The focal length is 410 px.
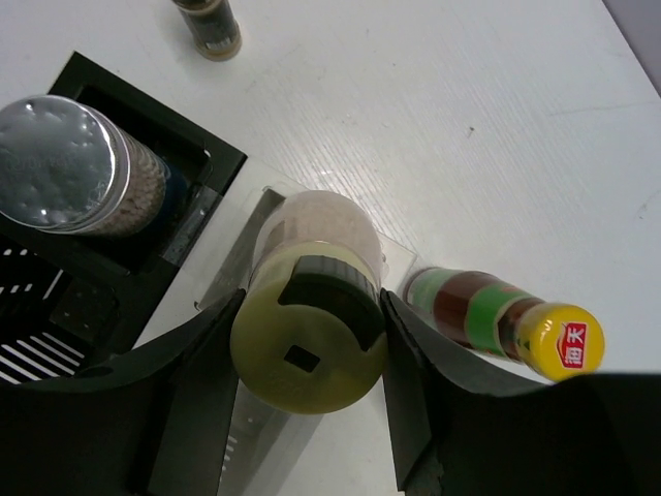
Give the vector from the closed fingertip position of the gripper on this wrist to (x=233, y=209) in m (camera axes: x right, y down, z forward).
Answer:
(-0.046, -0.041, 0.068)

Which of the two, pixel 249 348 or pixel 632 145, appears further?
pixel 632 145

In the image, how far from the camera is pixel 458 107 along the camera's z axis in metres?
0.36

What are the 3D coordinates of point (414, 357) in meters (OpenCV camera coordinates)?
(0.019, 0.023, 0.090)

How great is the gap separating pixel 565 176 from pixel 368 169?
7.05 inches

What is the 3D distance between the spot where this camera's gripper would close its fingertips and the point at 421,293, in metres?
0.17

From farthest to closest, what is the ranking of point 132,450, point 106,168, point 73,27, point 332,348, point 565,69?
point 565,69 > point 73,27 > point 106,168 > point 332,348 > point 132,450

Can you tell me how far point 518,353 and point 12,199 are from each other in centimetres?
22.8

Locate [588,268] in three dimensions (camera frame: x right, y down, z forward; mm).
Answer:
(232, 13, 362)

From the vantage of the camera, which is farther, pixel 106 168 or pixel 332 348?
pixel 106 168

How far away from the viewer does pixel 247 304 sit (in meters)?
0.12

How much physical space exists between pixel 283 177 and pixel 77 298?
0.21 m

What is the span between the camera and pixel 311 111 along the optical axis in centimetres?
34.9

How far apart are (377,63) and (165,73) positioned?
7.19 inches

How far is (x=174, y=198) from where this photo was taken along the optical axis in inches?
9.41

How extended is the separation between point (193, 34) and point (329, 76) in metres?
0.11

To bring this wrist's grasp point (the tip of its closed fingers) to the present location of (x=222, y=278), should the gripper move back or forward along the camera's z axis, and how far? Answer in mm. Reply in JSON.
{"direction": "forward", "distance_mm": 71}

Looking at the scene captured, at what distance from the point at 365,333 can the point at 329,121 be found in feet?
0.89

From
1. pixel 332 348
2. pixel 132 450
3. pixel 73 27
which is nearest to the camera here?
pixel 132 450

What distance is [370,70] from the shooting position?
13.86 inches

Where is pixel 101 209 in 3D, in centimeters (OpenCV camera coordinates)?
(-9.9, -1.9, 17.3)

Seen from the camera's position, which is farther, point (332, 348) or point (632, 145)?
point (632, 145)

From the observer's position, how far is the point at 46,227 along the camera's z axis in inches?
6.65

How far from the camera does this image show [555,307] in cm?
16.9

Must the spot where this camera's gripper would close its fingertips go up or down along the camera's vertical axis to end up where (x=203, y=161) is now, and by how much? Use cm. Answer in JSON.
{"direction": "up", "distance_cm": 6.8}

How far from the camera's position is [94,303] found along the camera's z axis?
315mm

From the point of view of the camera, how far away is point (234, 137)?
13.60 inches
